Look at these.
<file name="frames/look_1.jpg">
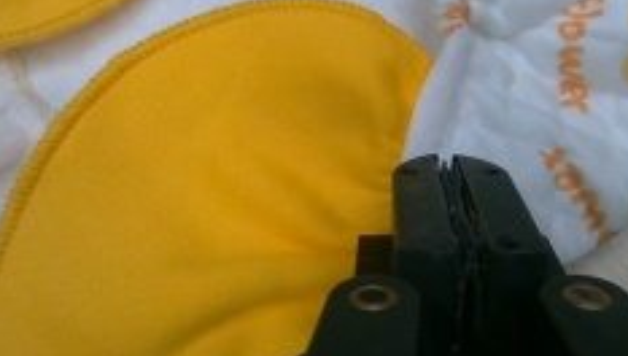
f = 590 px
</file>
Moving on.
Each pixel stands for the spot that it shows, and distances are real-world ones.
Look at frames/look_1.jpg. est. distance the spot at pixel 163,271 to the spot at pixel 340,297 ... 0.035 meters.
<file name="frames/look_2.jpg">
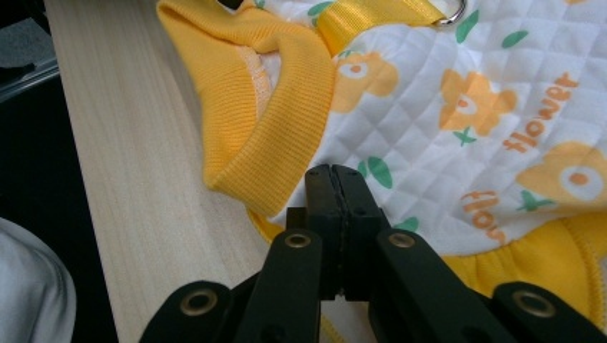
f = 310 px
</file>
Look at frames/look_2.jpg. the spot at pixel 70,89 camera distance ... 0.163 meters.
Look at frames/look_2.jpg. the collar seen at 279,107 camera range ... 0.086 meters.
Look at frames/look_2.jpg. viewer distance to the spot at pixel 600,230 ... 0.090 meters.
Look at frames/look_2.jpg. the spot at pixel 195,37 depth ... 0.115 meters.
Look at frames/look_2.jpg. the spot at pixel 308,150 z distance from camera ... 0.093 meters.
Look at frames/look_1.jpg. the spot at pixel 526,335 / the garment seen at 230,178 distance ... 0.051 meters.
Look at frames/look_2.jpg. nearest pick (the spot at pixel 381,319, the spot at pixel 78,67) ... The spot at pixel 381,319.
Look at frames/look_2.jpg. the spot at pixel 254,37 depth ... 0.108 meters.
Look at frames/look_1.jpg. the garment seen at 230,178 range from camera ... 0.096 meters.
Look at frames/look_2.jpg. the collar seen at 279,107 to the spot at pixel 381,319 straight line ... 0.059 meters.
